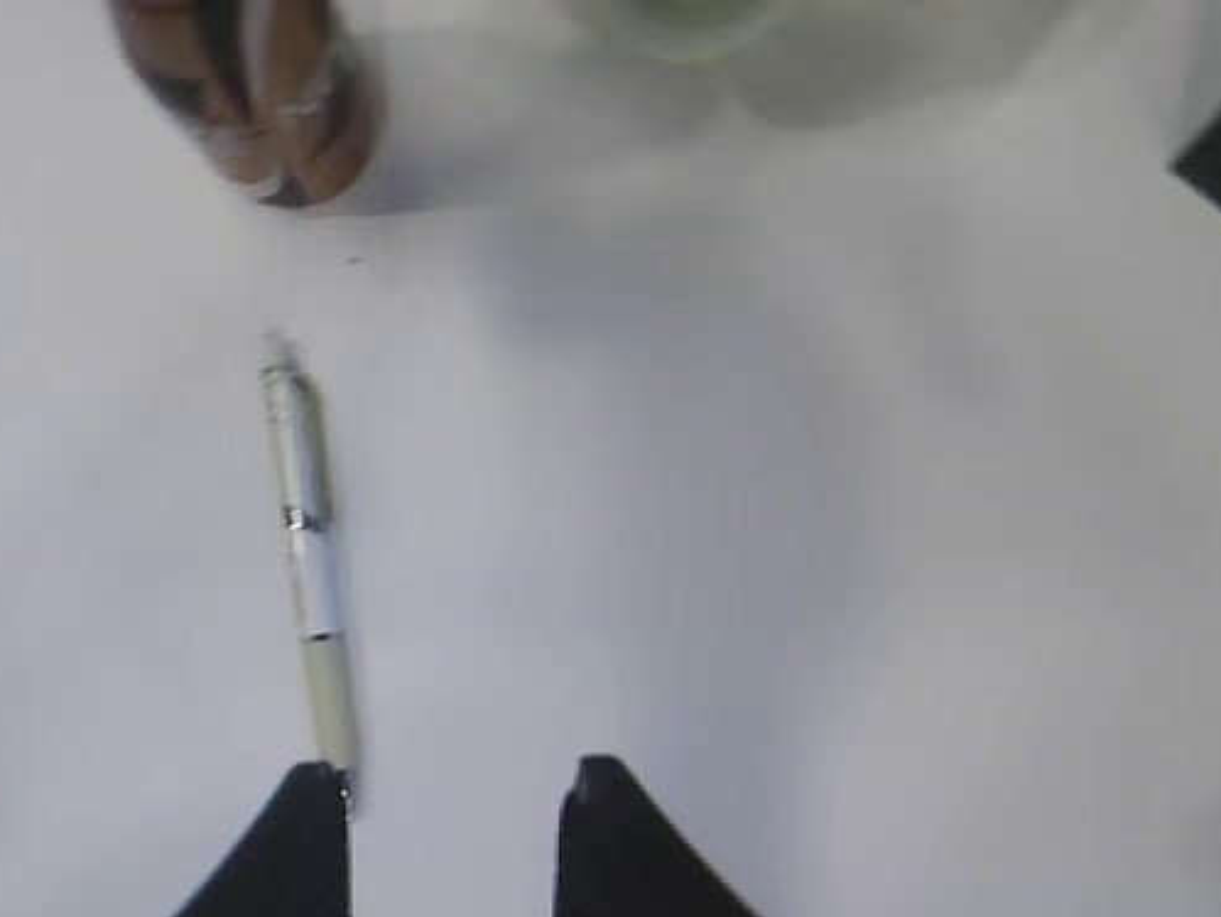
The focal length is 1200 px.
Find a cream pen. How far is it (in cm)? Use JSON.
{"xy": [310, 577], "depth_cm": 36.7}
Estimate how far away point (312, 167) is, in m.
0.352
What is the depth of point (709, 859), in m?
0.347
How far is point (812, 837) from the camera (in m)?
0.344
